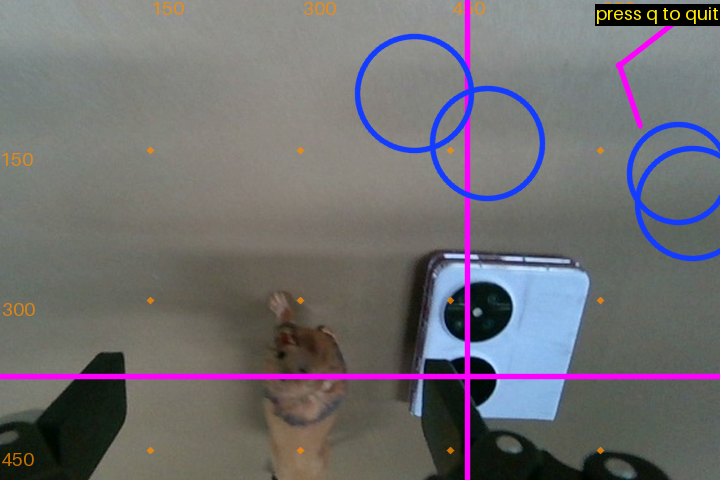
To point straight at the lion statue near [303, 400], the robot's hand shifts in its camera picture down.
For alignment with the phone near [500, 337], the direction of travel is right.
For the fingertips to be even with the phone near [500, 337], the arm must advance 2.7 inches.
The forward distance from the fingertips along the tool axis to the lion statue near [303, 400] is 0.5 inches.
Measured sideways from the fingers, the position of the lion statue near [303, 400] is 0.4 inches right.
